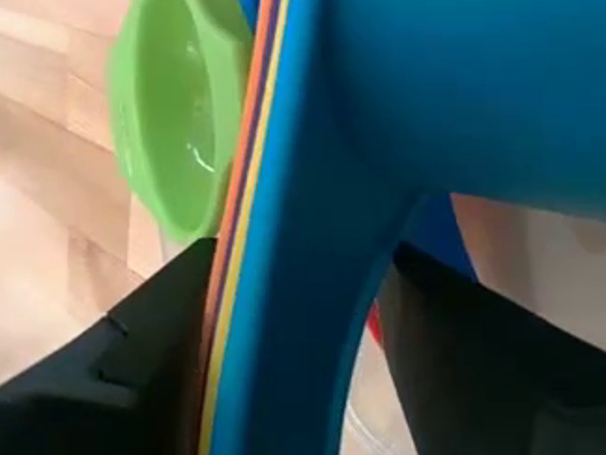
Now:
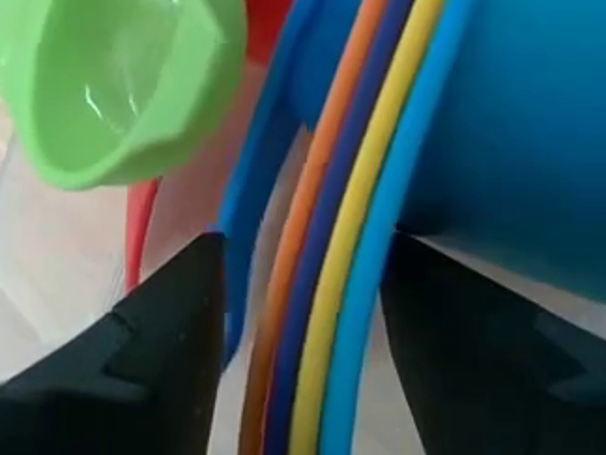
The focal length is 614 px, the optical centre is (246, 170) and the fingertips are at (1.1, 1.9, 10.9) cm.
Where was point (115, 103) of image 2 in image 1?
[210, 150]
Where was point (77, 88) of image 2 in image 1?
[184, 151]
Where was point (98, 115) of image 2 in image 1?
[207, 169]
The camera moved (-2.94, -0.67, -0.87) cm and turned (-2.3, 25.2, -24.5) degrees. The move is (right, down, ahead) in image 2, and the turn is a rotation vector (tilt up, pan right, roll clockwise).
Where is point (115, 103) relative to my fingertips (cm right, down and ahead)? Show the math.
Match in image 1: (210, 150)
Lens distortion: small
Corrected for the turn = (210, 150) rotated by (2.3, -25.2, 24.5) degrees = (-59, 44)
Parallax in x = -59 - 115 = -174 px
Pixels from centre = -59 - 246 = -305 px
Depth = (focal length * move right - pixels from centre * move ahead) / parallax = (614 * (-2.94) - (-305) * (-0.87)) / (-174) = (-1805.16 - 265.35) / (-174) = -2070.51 / (-174) = 11.9 cm
Right of the camera = (x - centre x) * depth / focal length = (115 - 246) * 11.9 / 614 = -2.5 cm
Down from the camera = (y - centre y) * depth / focal length = (103 - 170) * 11.9 / 614 = -1.3 cm
From the fingertips = (right, down, depth) - fingertips = (-2.5, -1.3, 11.9) - (1.1, 1.9, 10.9) = (-3.6, -3.2, 1.0) cm
Between the fingers? no
